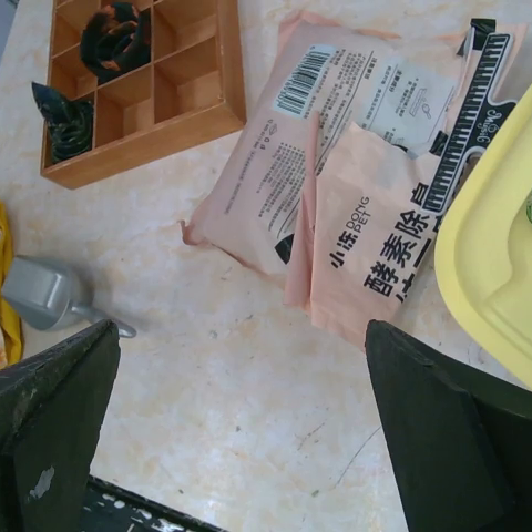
Which half, top or bottom, does the litter box located at x=518, y=290 occupy after the frame is given a three-quarter turn clockwise?
=> Top.
If only the left half of the picture were blacked out, would the litter box located at x=518, y=290 be mostly blacked out too?
=> No.
